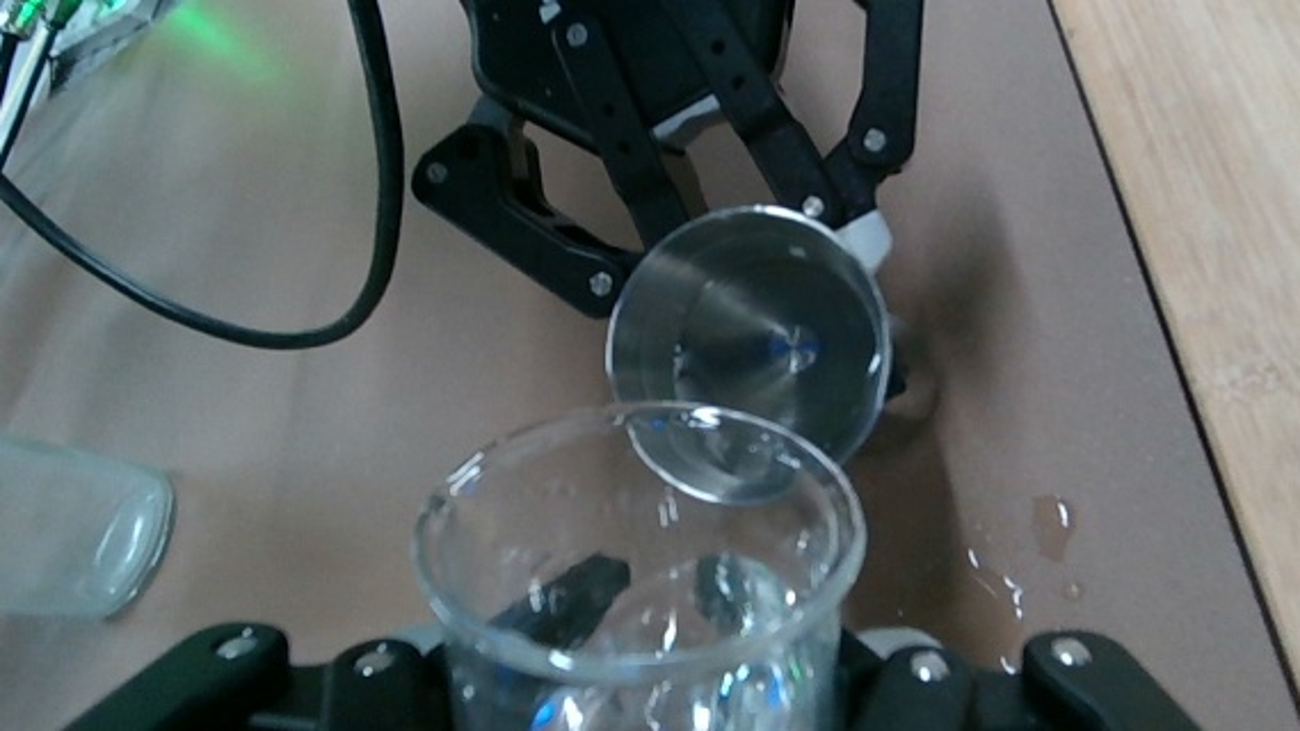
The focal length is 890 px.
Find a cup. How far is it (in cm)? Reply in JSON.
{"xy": [643, 627], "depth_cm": 12.8}
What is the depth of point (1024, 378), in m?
0.237
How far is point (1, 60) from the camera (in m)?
0.752
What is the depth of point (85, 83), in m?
0.786
